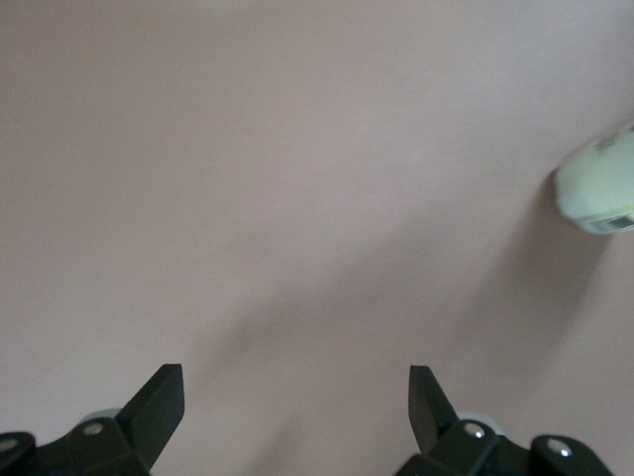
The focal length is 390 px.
Question: Is the surface at column 515, row 73 nearer to the camera than the can near column 597, row 183, or the other way round?
A) the can near column 597, row 183
B) the surface at column 515, row 73
Answer: A) the can near column 597, row 183

Question: What distance is the surface at column 478, row 134 from the camera at?
A) 8.2 cm
B) 31.8 cm
C) 16.2 cm
Answer: B) 31.8 cm

Question: what depth is the surface at column 318, row 423 at
A) 5.8 cm
B) 24.7 cm
C) 12.0 cm
Answer: B) 24.7 cm

Question: Tell me the distance from the viewpoint to the surface at column 361, row 291.
A) 27.0 cm
B) 13.6 cm
Answer: A) 27.0 cm

Question: Guess how far the surface at column 361, row 193 is from the lens.
A) 28.5 cm
B) 7.6 cm
C) 14.7 cm
D) 55.1 cm
Answer: A) 28.5 cm

Question: In three-dimensional space, how far apart are the surface at column 515, row 73 and the can near column 597, row 183?
A) 12.8 cm
B) 4.0 cm
C) 7.1 cm
D) 22.9 cm
Answer: A) 12.8 cm

Question: What distance is the surface at column 511, row 388 from the camera at?
A) 46.4 cm
B) 77.4 cm
C) 129.2 cm
D) 27.8 cm
Answer: D) 27.8 cm

Question: Estimate depth: the surface at column 232, row 459.
A) 12.7 cm
B) 23.2 cm
Answer: B) 23.2 cm

